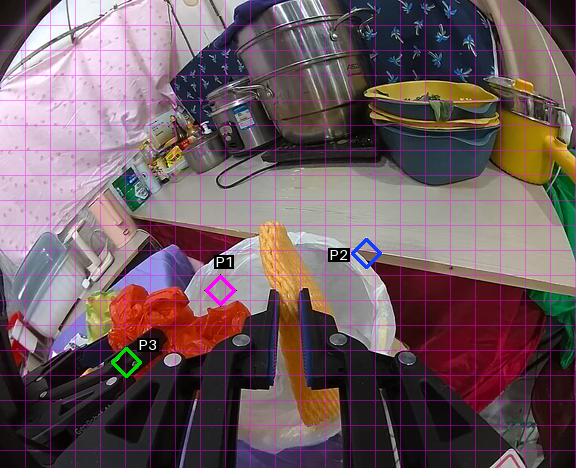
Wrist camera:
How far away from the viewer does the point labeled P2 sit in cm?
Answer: 25.0
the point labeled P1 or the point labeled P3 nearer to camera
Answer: point labeled P3
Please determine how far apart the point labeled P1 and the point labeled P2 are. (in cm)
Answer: 20.6
